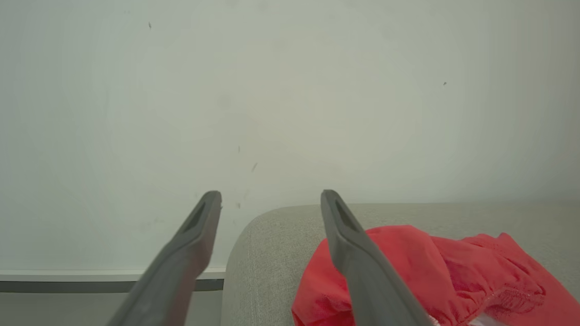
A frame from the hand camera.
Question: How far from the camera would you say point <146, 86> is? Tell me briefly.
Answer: Maybe 17.4 in.

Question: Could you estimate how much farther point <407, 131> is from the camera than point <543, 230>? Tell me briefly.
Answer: Around 5.4 in, I think.

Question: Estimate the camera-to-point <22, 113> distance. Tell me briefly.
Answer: The depth is 16.6 in.

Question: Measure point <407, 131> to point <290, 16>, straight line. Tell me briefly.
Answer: About 12.4 in apart.

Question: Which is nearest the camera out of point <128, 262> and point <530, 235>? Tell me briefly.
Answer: Closer: point <530, 235>

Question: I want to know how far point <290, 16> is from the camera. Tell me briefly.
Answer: It's roughly 17.4 in from the lens.

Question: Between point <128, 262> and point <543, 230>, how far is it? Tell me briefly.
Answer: ~32.0 in

